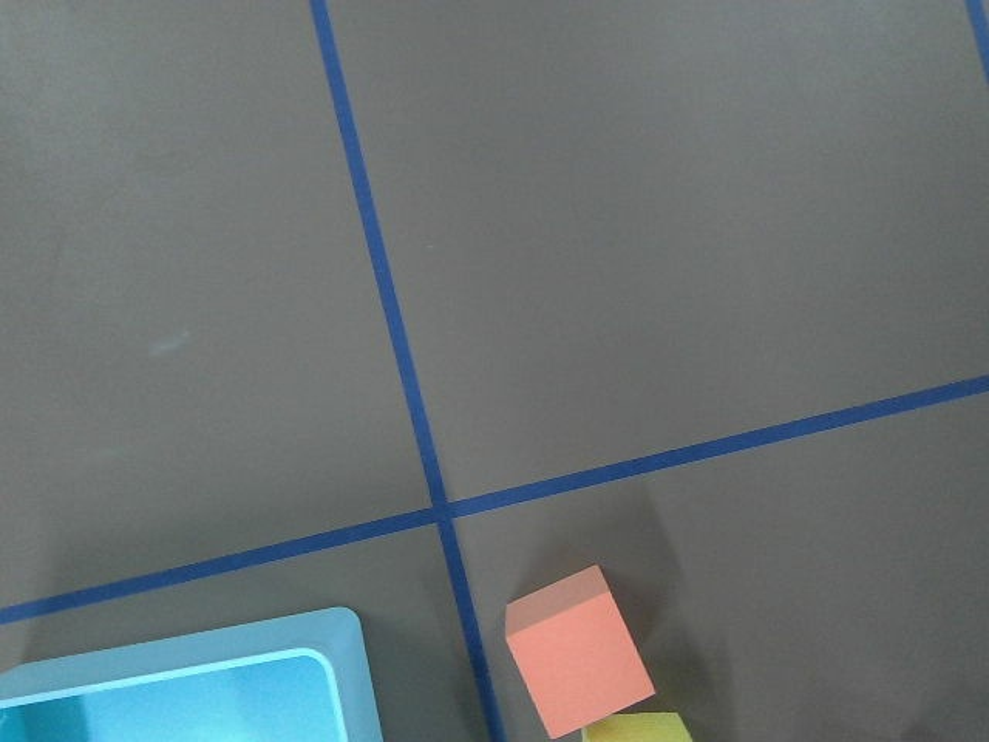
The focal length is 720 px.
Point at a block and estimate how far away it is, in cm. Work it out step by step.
Location: (578, 660)
Opposite edges: (523, 675), (627, 628)
Apparent span = sqrt((627 - 523)^2 + (675 - 628)^2) = 114 px
True span: about 6.0 cm
Distance = focal length * true span / apparent span = 720 * 6.0 / 114 = 37.9 cm
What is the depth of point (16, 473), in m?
0.44
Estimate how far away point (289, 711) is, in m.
0.44
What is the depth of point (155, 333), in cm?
44.3
